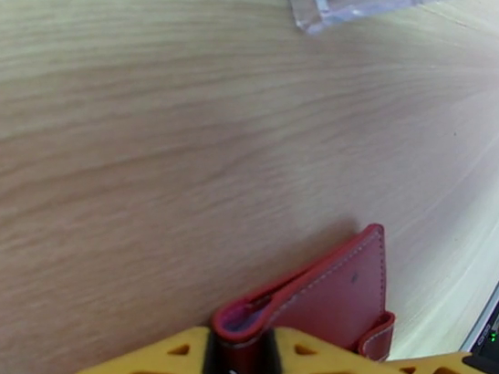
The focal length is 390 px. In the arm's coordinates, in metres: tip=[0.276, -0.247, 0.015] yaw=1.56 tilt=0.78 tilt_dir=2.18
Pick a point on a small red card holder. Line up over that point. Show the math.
Small red card holder: at (329, 298)
Where the gripper would land: (244, 340)
Offset right in the image ≈ 0.032 m
Offset up in the image ≈ 0.002 m
Image right, in the arm's axes = (cos(yaw), sin(yaw)) = (cos(1.56), sin(1.56)) = (0.011, 1.000)
Image up, in the arm's axes = (-sin(yaw), cos(yaw)) = (-1.000, 0.011)
Move = offset right × image right + offset up × image up = 0.032 × (0.011, 1.000) + 0.002 × (-1.000, 0.011) = (-0.002, 0.032) m
New position = tip + move = (0.276, -0.247) + (-0.002, 0.032) = (0.274, -0.215) m
Length of the move = √((-0.002)² + 0.032²) = 0.032 m
Lined up already (within 0.02 m)? 0.032 ≥ 0.02, so no
